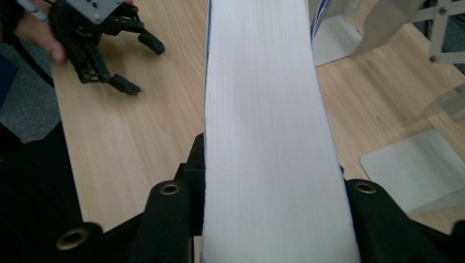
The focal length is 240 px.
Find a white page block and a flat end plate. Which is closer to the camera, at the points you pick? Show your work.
White page block: at (263, 99), depth ≈ 8.0 cm
Flat end plate: at (417, 164), depth ≈ 32.2 cm
Depths: 8.0 < 32.2
Closer: white page block
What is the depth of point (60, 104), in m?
0.34
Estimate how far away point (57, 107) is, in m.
1.01
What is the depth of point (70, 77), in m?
0.35
